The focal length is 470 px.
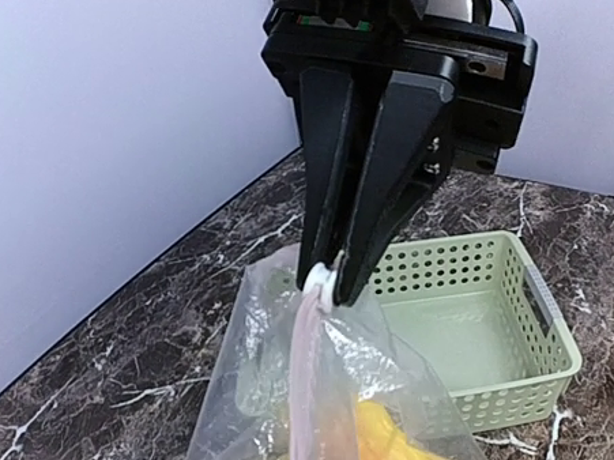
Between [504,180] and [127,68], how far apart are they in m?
0.63

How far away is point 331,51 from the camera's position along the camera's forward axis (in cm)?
15.3

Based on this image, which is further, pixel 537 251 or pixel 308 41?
pixel 537 251

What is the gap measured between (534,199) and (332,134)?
635 mm

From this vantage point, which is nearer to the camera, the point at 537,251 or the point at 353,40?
the point at 353,40

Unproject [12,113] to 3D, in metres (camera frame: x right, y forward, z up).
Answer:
(-0.380, 0.511, 0.155)

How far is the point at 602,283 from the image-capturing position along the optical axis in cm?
50.3

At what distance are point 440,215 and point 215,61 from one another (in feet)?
1.54

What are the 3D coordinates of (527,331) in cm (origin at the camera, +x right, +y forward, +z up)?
(22.6, 43.3, -10.2)

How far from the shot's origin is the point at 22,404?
49.4cm

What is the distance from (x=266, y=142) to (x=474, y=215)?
1.478 ft

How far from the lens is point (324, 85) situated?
0.502 ft

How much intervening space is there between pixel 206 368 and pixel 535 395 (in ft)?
1.16

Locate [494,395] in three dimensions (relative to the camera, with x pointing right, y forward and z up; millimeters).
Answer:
(151, 337, -131)

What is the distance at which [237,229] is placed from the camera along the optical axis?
0.76 m

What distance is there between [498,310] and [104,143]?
22.78 inches

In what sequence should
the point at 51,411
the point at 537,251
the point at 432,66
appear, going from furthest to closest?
the point at 537,251
the point at 51,411
the point at 432,66

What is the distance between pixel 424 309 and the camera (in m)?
0.53

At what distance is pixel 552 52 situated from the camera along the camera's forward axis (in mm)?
656

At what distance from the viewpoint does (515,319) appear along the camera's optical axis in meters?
0.46

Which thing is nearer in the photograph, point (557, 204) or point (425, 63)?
point (425, 63)

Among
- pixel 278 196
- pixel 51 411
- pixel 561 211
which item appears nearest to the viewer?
pixel 51 411

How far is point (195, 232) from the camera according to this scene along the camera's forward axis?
77.4 centimetres
